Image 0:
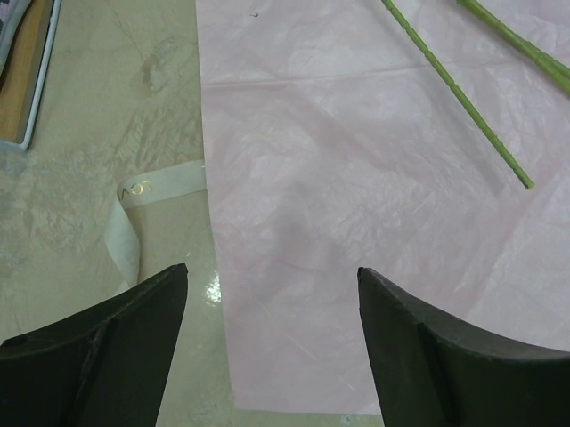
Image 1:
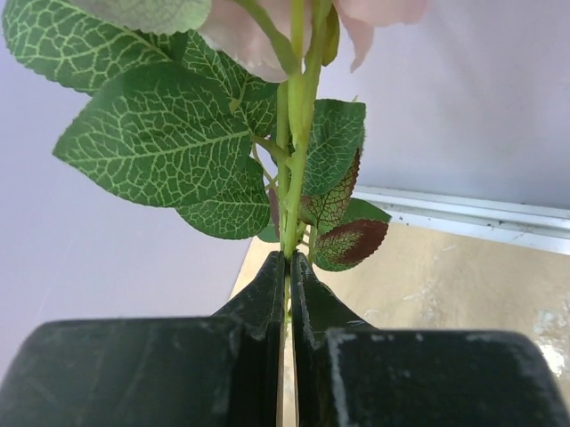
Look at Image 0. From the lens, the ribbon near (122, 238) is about 26.9 centimeters away.
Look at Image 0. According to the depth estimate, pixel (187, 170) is 28.1 centimeters from the camera.
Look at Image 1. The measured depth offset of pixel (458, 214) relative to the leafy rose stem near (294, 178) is 27.6 centimeters.
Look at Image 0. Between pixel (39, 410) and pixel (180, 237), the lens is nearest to pixel (39, 410).
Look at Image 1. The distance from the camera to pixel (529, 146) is 27.4 centimeters.
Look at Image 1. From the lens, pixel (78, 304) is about 39.7 centimeters away.
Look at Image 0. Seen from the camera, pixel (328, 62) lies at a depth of 26.8 centimeters.
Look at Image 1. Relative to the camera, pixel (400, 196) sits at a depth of 44.4 centimeters.
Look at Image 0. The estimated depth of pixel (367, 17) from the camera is 26.4 centimeters.
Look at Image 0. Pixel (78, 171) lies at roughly 28.9 centimeters from the camera.
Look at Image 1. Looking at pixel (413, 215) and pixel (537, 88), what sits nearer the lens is pixel (537, 88).
